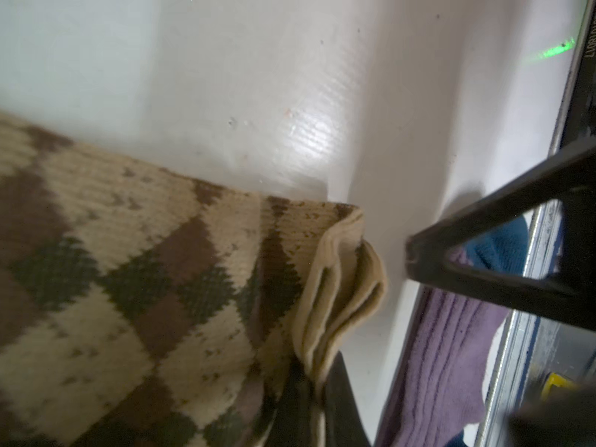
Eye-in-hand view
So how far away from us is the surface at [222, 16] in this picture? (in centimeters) 7.1 cm
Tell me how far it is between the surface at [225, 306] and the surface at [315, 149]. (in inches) 2.3 in
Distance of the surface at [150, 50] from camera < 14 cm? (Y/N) Y
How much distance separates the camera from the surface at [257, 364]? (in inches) 3.3 in
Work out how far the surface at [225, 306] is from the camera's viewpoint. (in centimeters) 7.4 cm
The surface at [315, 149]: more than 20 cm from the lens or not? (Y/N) N
